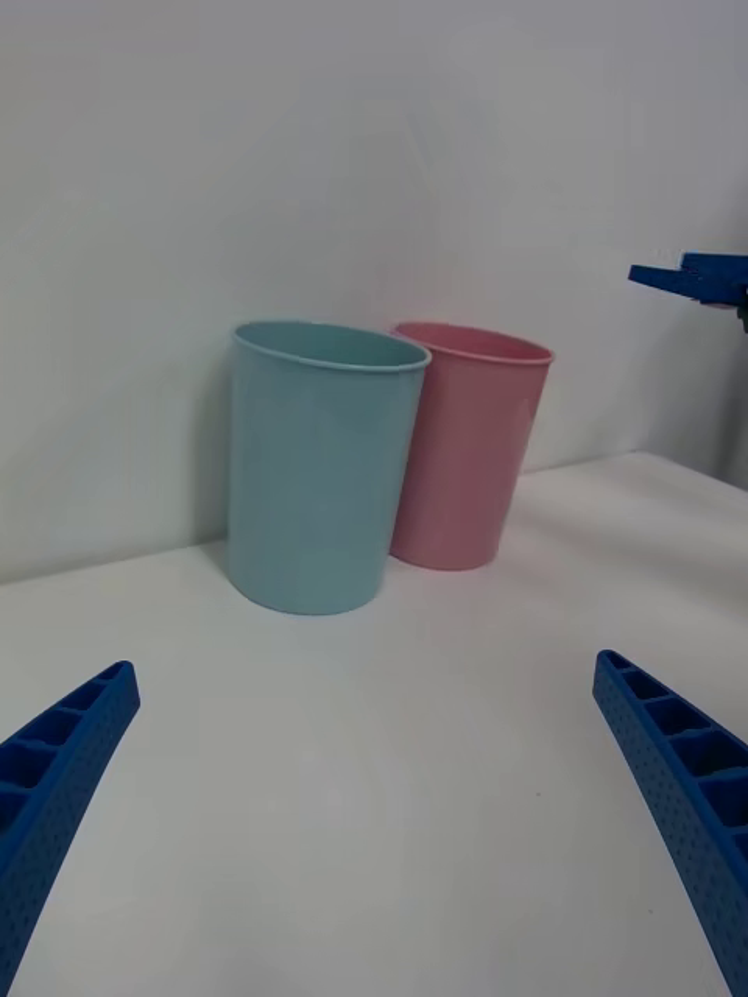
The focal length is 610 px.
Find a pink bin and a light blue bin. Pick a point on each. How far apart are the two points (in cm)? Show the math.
Pink bin: at (466, 452), depth ≈ 54.6 cm
Light blue bin: at (320, 469), depth ≈ 45.1 cm
Difference across the image ≈ 12.4 cm
Depth difference = 54.6 - 45.1 = 9.5 cm
Total distance = √(difference across the image² + depth difference²) = √(12.4² + 9.5²) = 15.6 cm
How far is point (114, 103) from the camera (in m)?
0.43
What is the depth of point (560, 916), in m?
0.29
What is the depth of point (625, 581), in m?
0.62
